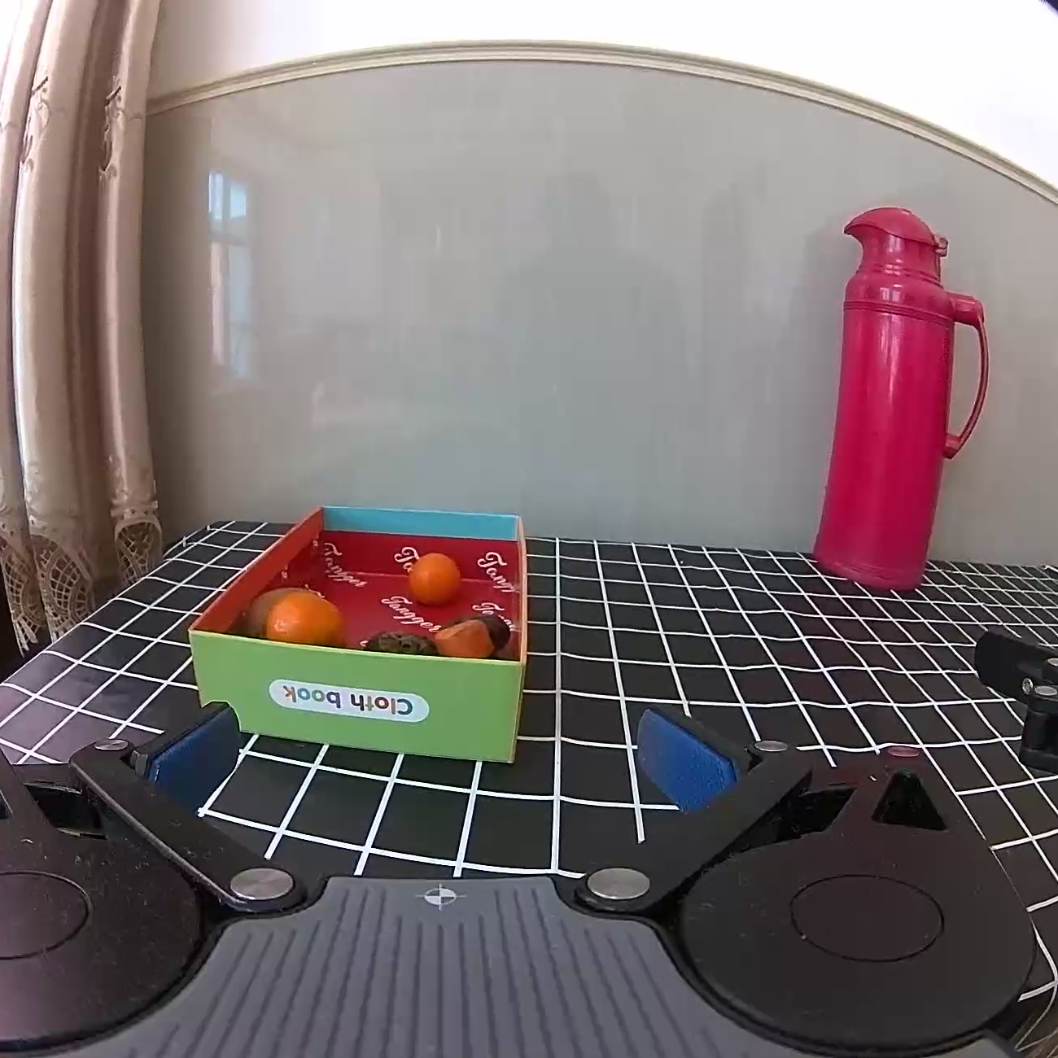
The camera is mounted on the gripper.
To fit around the small orange at [434, 578], the fingers should spread 1.6 inches.
The camera is separated from the small orange at [434, 578] by 17.8 inches.
